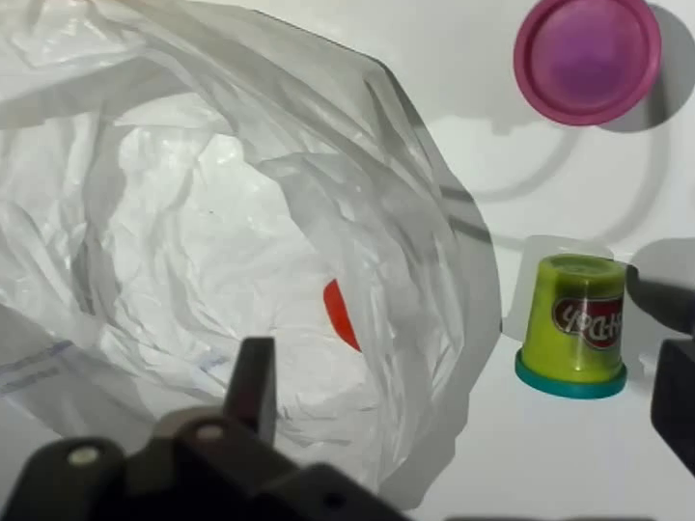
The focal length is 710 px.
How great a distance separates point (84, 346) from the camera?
1.498 feet

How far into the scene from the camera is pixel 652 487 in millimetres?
382

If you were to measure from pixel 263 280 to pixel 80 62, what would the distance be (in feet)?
0.534

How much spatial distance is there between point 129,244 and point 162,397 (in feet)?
0.348

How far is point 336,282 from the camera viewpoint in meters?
0.351

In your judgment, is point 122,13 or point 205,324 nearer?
point 122,13

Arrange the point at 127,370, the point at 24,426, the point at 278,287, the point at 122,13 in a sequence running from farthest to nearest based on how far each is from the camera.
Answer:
the point at 24,426, the point at 127,370, the point at 278,287, the point at 122,13

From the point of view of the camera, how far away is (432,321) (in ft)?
1.083

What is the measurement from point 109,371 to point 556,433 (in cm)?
28.9

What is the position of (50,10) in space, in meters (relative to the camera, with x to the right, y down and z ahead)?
(-0.134, -0.114, 0.319)

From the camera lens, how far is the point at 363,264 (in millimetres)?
325

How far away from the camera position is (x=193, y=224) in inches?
16.82

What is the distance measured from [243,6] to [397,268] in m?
0.163

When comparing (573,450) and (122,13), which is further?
(573,450)

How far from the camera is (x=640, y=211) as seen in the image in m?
0.327

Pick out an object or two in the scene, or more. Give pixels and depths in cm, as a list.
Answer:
- green container (571, 320): 29.7 cm

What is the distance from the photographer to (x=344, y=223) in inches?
12.73

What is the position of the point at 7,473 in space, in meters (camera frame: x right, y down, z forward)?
(-0.330, 0.207, 0.679)
